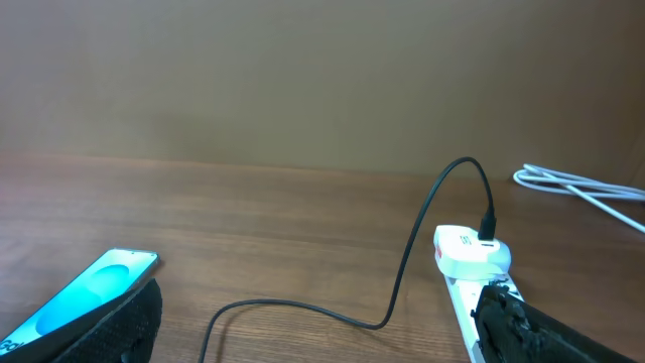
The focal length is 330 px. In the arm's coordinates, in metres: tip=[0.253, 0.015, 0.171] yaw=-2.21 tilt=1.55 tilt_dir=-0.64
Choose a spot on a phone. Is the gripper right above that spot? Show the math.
Phone: at (122, 267)
Going straight down, the gripper lands: below the image
Error right in the image ≈ -0.216 m
Error up in the image ≈ 0.211 m
Image right, in the arm's axes = (cos(yaw), sin(yaw)) = (cos(-2.21), sin(-2.21)) = (-0.597, -0.803)
Image up, in the arm's axes = (-sin(yaw), cos(yaw)) = (0.803, -0.597)
Move = error right × image right + error up × image up = -0.216 × (-0.597, -0.803) + 0.211 × (0.803, -0.597) = (0.298, 0.047) m
Goal = tip + move = (0.253, 0.015) + (0.298, 0.047) = (0.551, 0.062) m
Length of the move = √(0.298² + 0.047²) = 0.302 m
Lined up (within 0.02 m)? 0.302 ≥ 0.02, so no
